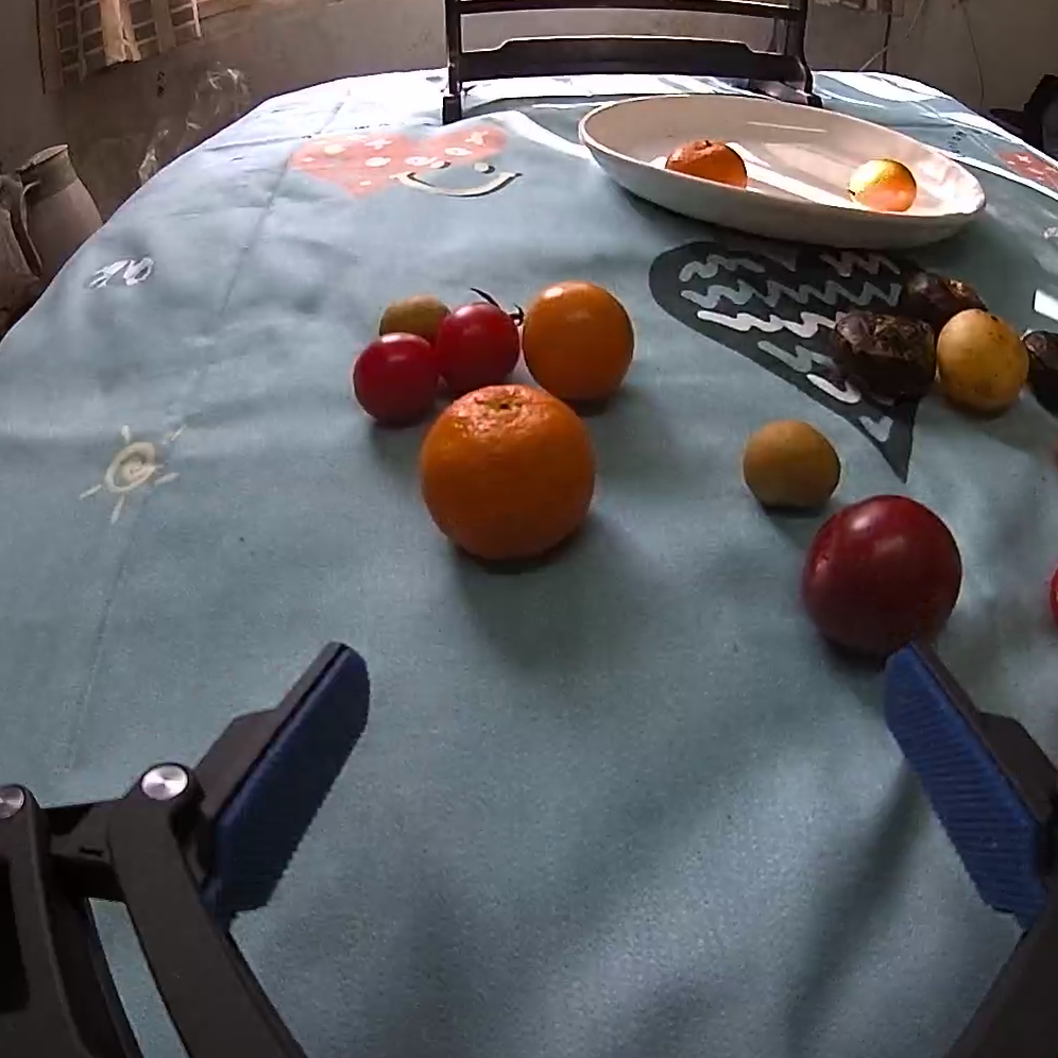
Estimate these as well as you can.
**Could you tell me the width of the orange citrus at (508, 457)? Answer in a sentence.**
It's about 4.4cm across.

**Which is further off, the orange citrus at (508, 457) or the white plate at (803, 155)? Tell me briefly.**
Probably the white plate.

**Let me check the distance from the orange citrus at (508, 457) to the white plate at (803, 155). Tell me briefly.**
About 39.0cm apart.

